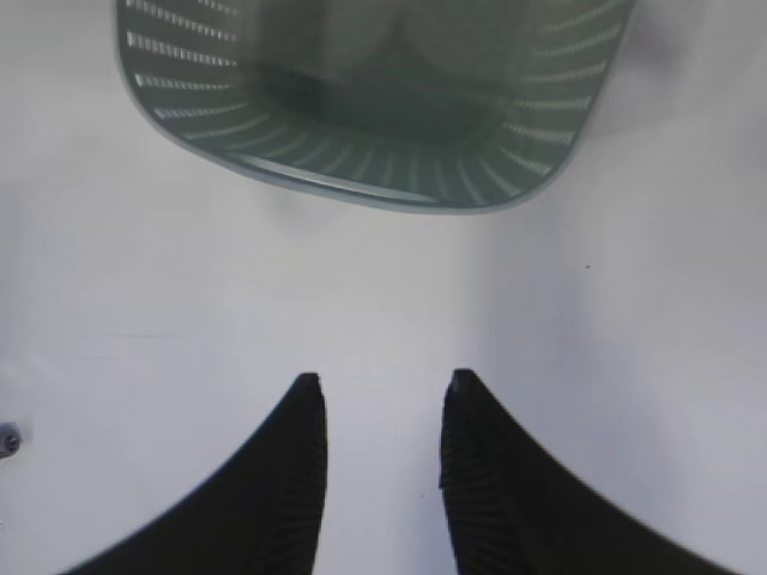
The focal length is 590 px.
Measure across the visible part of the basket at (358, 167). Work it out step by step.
Physical span ≈ 14.1 cm
Opposite edges: (139, 106), (593, 106)
Span in the image = 593 - 139 = 454 px
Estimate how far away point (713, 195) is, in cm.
26.7
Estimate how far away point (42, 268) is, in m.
0.290
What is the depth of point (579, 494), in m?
0.076
